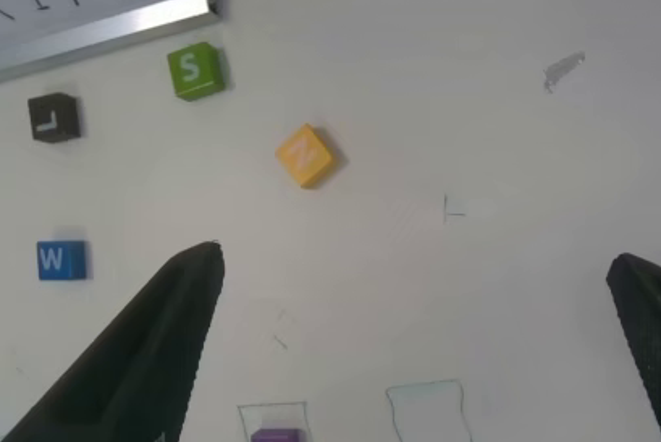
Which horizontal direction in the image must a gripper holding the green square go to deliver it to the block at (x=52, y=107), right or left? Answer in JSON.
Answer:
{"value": "left"}
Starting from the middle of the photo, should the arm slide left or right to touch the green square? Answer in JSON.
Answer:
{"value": "left"}
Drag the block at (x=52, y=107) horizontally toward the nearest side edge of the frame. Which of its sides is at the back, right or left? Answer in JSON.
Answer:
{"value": "right"}
